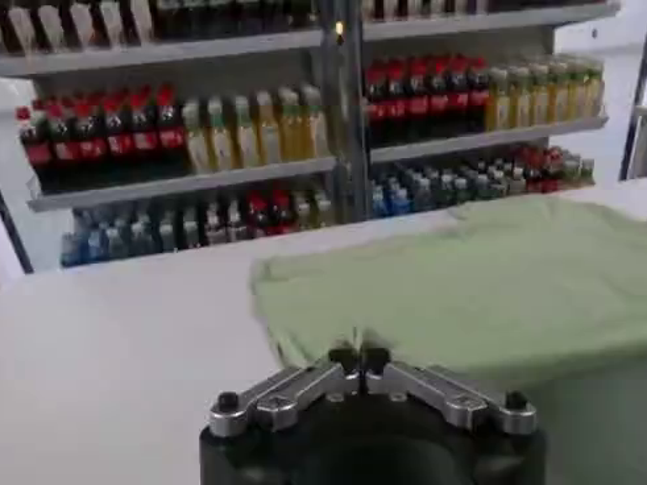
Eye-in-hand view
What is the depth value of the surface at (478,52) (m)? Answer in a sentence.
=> The distance between the lens and the surface at (478,52) is 1.649 m.
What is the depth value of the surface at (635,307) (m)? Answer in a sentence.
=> The distance between the lens and the surface at (635,307) is 0.415 m.
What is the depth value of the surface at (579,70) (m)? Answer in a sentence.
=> The distance between the lens and the surface at (579,70) is 1.430 m.
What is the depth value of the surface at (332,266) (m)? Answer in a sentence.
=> The distance between the lens and the surface at (332,266) is 0.557 m.
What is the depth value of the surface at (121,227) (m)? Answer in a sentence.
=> The distance between the lens and the surface at (121,227) is 1.321 m.
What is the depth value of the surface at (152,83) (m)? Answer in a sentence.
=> The distance between the lens and the surface at (152,83) is 1.431 m.
